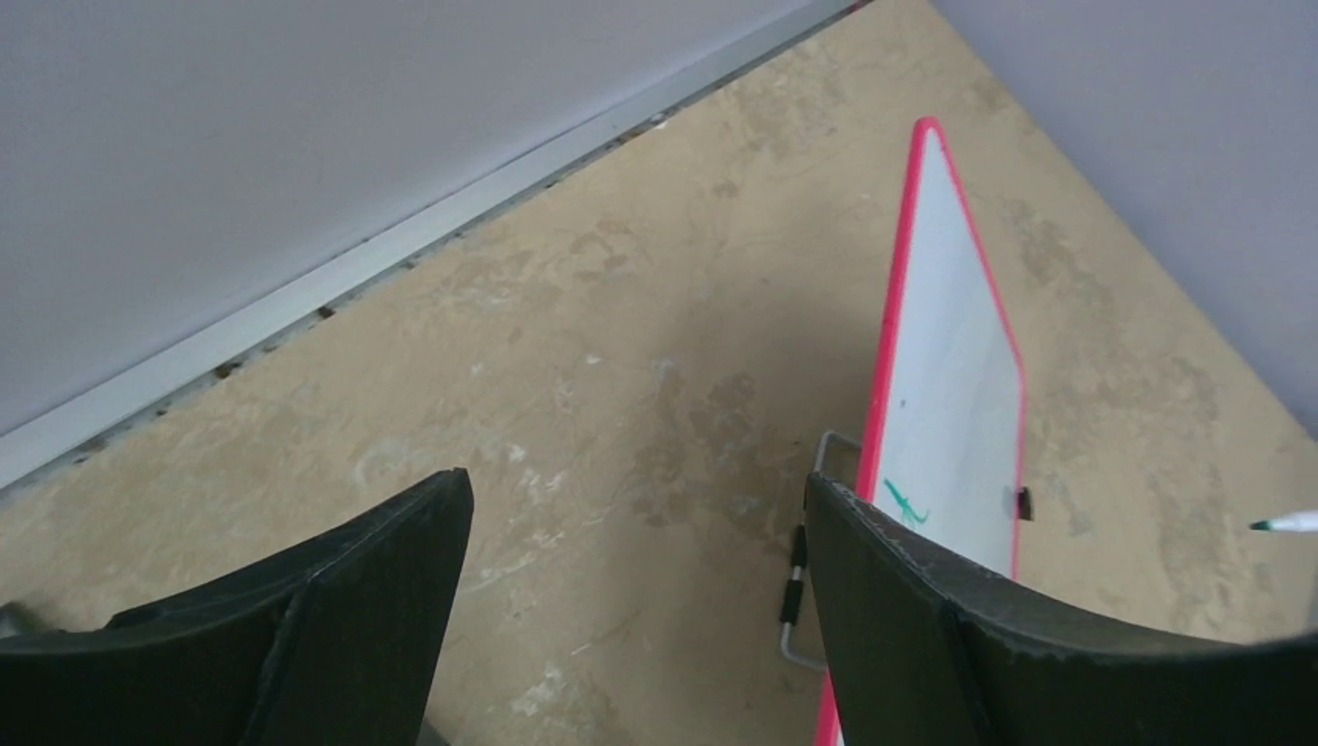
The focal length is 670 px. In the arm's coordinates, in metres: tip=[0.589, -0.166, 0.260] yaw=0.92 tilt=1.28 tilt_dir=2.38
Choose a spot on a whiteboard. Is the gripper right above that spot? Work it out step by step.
Whiteboard: pixel (945, 423)
Where the gripper would land: (496, 595)
Gap right in the image: about 0.191 m
Gap up in the image: about 0.075 m
Image right, in the arm's axes = (cos(yaw), sin(yaw)) = (cos(0.92), sin(0.92)) = (0.606, 0.796)
Image up, in the arm's axes = (-sin(yaw), cos(yaw)) = (-0.796, 0.606)
Move = gap right * image right + gap up * image up = 0.191 * (0.606, 0.796) + 0.075 * (-0.796, 0.606) = (0.056, 0.197) m
Goal = tip + move = (0.589, -0.166) + (0.056, 0.197) = (0.645, 0.031) m
Length of the move = sqrt(0.056^2 + 0.197^2) = 0.205 m
Lined up (within 0.02 m)? 0.205 >= 0.02, so no
